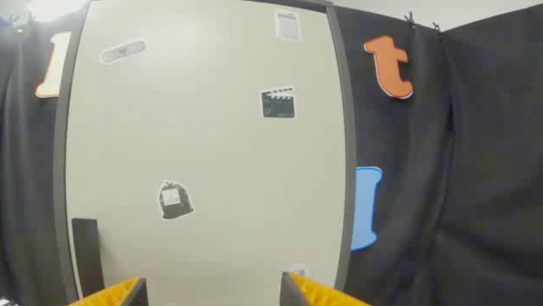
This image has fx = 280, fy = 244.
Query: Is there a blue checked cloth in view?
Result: No.
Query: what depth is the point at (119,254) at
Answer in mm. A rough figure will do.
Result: Roughly 298 mm from the viewpoint.
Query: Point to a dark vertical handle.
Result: (86,257)
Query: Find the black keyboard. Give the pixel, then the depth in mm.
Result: I can't answer that: there isn't a black keyboard in the photo.
